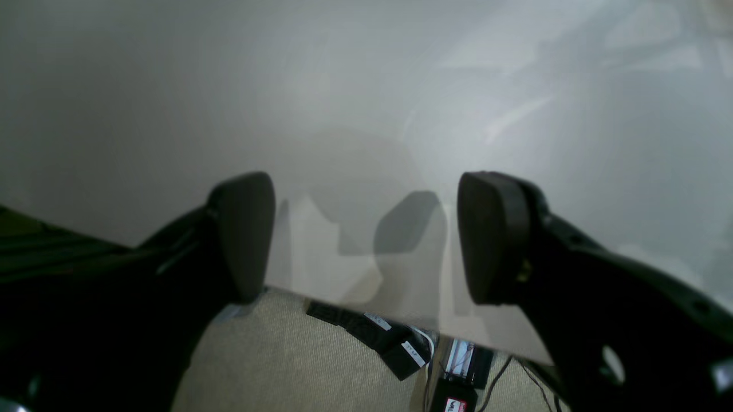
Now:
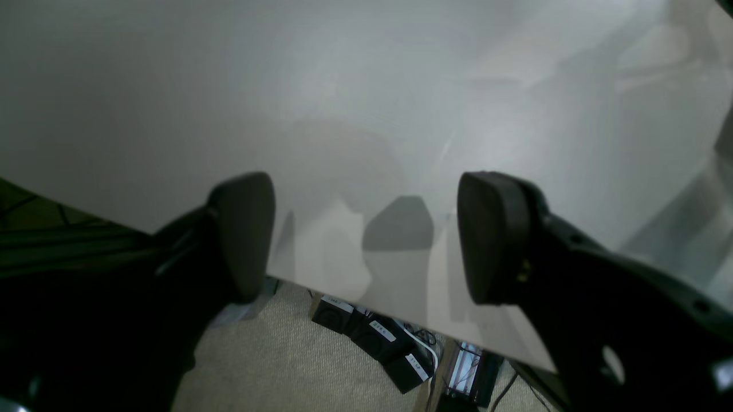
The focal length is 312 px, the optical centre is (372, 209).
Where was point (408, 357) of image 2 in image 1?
[404, 344]
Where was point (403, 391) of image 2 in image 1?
[401, 378]
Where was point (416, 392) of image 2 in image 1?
[413, 378]
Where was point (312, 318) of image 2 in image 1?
[307, 311]
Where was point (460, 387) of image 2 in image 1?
[457, 370]
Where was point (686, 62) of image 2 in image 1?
[674, 41]
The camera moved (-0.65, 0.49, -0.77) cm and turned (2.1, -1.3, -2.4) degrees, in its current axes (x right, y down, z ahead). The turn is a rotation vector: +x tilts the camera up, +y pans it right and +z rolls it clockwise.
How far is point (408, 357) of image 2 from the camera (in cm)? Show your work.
Match in image 1: (404, 344)
Lens distortion: small
Corrected for the turn = (404, 344) rotated by (-2.1, 1.3, 2.4) degrees = (406, 360)
Shift in y = 360 - 357 = 3 px, too small to triangulate
Estimated depth ≈ 82.3 cm
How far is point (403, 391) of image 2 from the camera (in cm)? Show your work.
Match in image 1: (401, 378)
Lens distortion: small
Corrected for the turn = (401, 378) rotated by (-2.1, 1.3, 2.4) degrees = (401, 395)
Shift in y = 395 - 391 = 4 px, too small to triangulate
Estimated depth ≈ 82.4 cm
